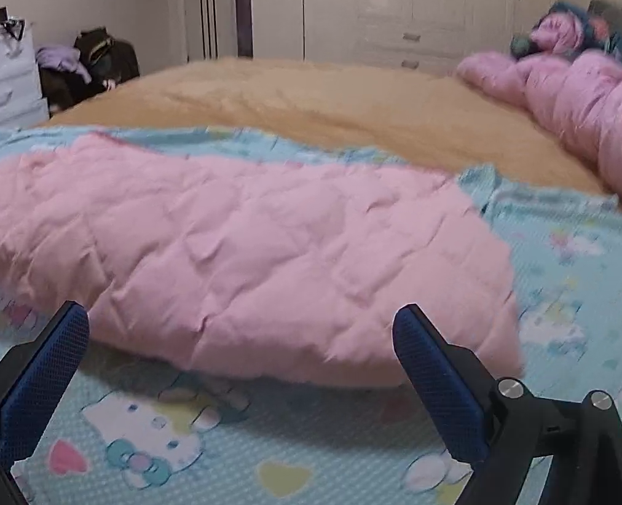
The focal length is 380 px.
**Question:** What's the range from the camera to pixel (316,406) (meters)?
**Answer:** About 0.283 m

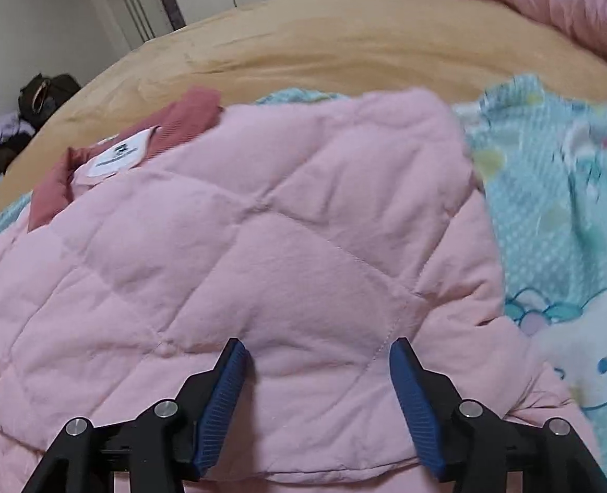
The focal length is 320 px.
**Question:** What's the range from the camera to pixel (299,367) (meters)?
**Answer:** About 0.108 m

